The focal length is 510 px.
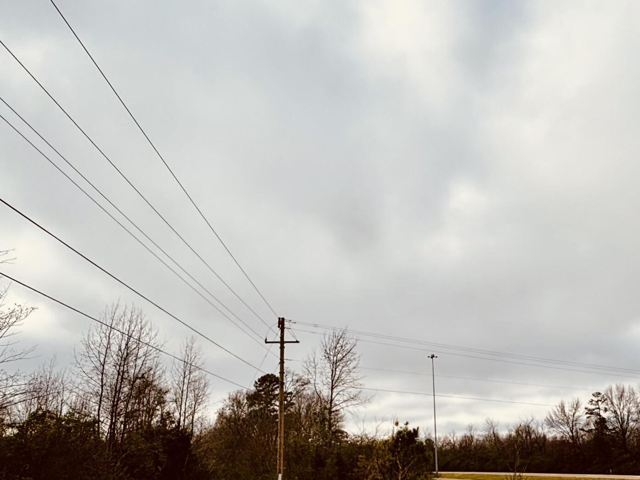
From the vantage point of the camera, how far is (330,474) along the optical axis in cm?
1785

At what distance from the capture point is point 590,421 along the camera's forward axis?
45.4 metres

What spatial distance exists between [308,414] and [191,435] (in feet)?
29.0

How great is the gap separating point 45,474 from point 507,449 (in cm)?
4245

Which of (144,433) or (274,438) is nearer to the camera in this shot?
(144,433)

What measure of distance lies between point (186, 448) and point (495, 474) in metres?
27.9

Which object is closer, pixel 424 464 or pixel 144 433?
pixel 424 464

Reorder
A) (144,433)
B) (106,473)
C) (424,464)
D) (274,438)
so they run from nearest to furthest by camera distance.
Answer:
(424,464) → (106,473) → (144,433) → (274,438)

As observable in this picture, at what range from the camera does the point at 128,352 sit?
22.6m

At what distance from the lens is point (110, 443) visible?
1898 cm

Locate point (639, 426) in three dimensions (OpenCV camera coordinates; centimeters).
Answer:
(3186, 1880, 4396)

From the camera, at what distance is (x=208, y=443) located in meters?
26.2

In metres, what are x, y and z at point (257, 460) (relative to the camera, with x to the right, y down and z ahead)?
(-2.71, 10.63, 23.47)

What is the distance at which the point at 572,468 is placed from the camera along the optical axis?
135ft

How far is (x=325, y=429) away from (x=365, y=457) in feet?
25.9

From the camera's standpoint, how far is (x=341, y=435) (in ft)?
73.0

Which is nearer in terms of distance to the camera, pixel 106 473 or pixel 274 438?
pixel 106 473

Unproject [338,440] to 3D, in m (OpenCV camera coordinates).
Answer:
(0.96, 8.87, 21.07)

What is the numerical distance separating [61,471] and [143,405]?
7.57m

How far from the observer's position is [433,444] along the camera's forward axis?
18.7 metres

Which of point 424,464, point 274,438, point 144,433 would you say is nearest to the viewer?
point 424,464

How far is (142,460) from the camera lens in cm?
1786

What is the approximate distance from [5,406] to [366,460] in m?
9.53
